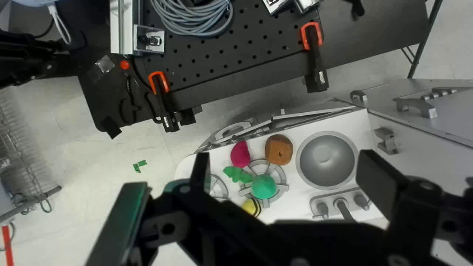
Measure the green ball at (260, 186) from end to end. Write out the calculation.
Real size ≈ 6.4 cm
Endpoints: (251, 186), (276, 186)
Size in pixels = 276 − 251 = 25 px
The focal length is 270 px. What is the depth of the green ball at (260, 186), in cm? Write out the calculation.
Depth = focal length × real size ÷ size in pixels = 270 × 6.4 ÷ 25 = 69.1 cm
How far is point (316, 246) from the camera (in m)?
0.09
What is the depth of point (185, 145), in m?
1.34
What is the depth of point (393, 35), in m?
0.43
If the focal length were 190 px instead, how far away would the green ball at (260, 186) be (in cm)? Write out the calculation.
Depth = focal length × real size ÷ size in pixels = 190 × 6.4 ÷ 25 = 48.6 cm
